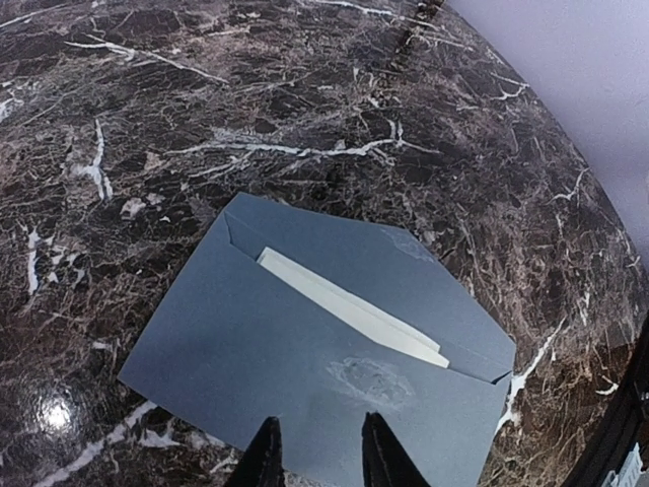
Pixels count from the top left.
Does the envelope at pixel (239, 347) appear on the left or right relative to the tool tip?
left
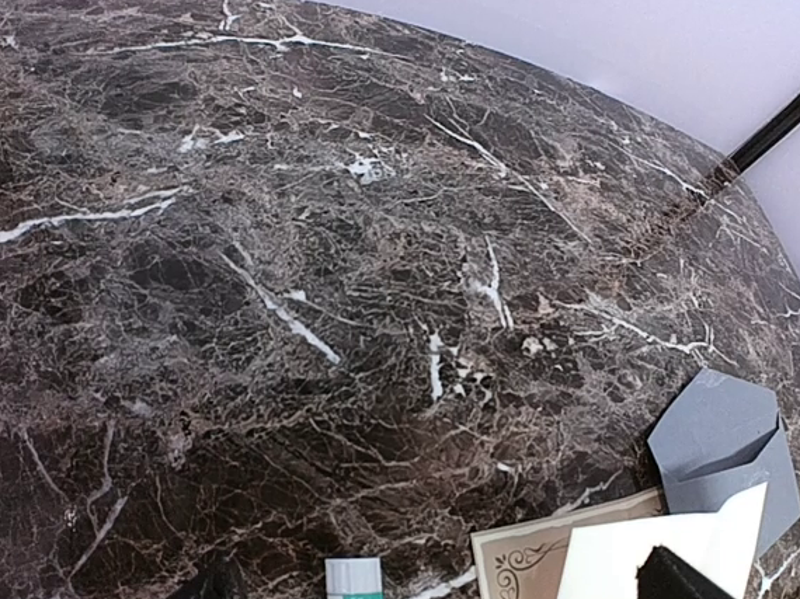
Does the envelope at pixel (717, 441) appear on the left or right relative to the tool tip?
right
